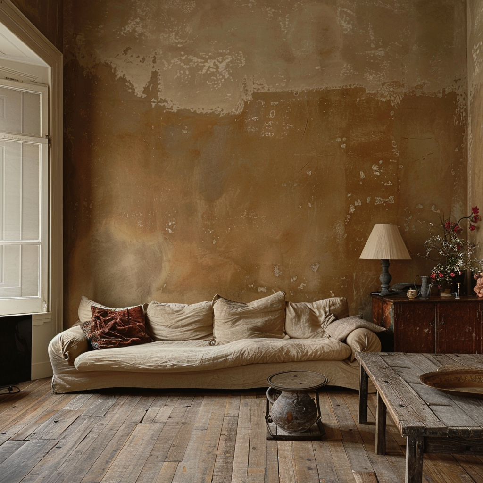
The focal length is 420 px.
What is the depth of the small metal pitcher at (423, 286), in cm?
432.4
